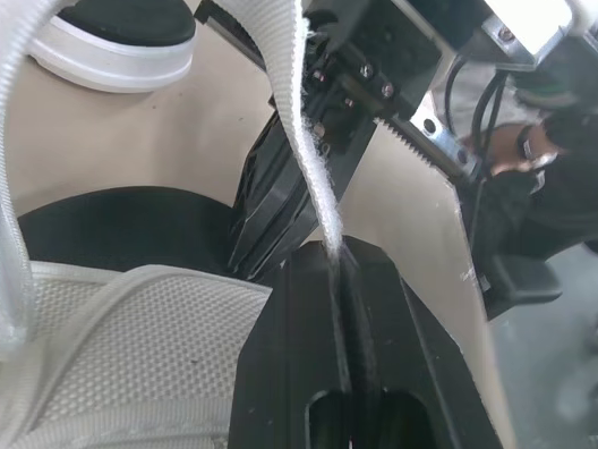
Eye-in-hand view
For the spot at pixel 232,103 and the spot at pixel 370,113, whose distance to the camera is larger?
spot at pixel 232,103

Please report the distance between the lens and the spot at pixel 16,417. In centimeters, please. A rough figure will do.
8

The spot at pixel 489,45: more than 20 cm from the lens or not?
no

So how far away from us is the spot at pixel 169,323 in this picture? In centimeters, please. A rough figure will do.
10

Of the two, the spot at pixel 357,369 and the spot at pixel 58,381, which is closest to the camera?
spot at pixel 357,369

